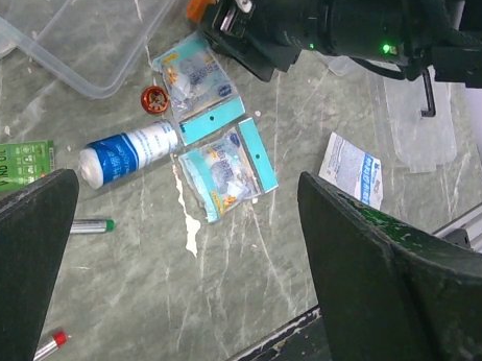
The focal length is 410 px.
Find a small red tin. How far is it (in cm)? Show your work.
Location: (153, 98)
Endpoints: (154, 85), (154, 114)
Size in the image = 114 - 85 = 29 px
Actual size: about 2.8 cm
Distance = focal length * actual size / size in the image = 410 * 2.8 / 29 = 39.6 cm
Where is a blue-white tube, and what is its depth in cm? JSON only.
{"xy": [128, 154], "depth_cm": 33.0}
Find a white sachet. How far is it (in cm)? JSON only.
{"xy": [352, 170], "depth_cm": 49.7}
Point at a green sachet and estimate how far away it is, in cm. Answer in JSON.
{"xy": [8, 166], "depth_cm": 29.0}
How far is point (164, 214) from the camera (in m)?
0.372
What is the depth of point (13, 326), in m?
0.100
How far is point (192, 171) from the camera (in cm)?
38.1
